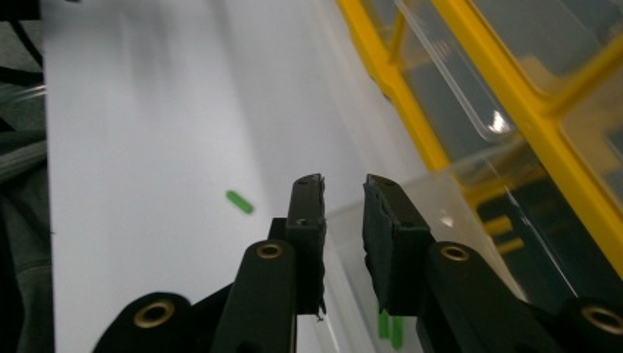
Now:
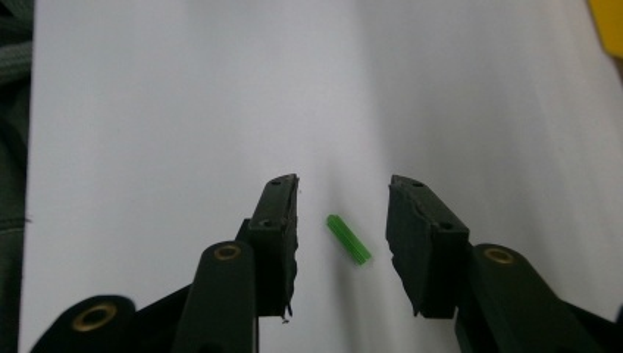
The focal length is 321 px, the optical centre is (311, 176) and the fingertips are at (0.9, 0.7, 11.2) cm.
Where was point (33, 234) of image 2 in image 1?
[57, 241]
